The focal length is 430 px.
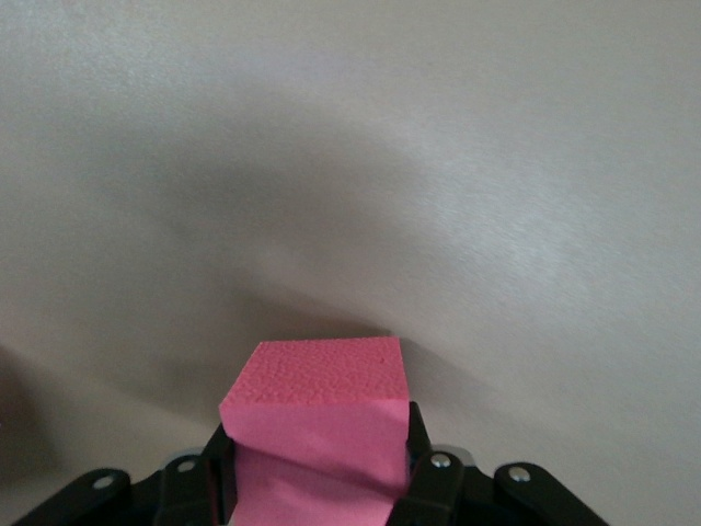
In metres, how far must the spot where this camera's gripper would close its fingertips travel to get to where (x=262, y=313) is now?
0.053

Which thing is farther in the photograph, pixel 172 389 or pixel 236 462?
pixel 172 389

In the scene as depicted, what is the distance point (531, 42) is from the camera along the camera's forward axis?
0.161m

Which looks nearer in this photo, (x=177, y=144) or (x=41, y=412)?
(x=177, y=144)

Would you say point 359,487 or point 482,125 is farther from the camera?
point 482,125

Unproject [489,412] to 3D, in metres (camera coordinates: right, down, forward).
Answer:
(0.060, 0.065, 0.187)

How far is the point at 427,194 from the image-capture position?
173mm

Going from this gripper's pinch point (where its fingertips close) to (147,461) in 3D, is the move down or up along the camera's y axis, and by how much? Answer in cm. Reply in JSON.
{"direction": "down", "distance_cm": 3.5}

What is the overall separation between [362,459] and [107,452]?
145 millimetres

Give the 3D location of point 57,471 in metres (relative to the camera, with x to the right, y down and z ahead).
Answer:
(-0.145, 0.101, 0.205)

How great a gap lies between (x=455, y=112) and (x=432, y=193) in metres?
0.033

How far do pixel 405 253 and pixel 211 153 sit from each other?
90mm

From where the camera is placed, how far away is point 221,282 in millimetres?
184

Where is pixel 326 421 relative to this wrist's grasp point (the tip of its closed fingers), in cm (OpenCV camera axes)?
(0.3, -1.4, -3.9)

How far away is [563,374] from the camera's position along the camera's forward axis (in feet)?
0.596

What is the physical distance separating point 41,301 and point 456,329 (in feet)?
0.612

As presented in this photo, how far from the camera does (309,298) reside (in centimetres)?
18.3

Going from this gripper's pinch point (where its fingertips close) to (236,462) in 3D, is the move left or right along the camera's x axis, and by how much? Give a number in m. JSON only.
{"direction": "left", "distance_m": 0.026}

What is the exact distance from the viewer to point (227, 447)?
0.412 feet

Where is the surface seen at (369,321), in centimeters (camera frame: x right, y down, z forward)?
(0.7, 2.4, 18.3)

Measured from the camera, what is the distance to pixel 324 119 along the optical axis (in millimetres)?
170

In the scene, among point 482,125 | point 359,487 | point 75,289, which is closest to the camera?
point 359,487

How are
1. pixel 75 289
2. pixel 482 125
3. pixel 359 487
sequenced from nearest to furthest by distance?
pixel 359 487, pixel 482 125, pixel 75 289

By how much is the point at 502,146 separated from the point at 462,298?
0.064m

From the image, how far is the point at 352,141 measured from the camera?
0.171m

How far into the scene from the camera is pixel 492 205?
172mm

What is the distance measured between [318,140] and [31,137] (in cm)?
12.3
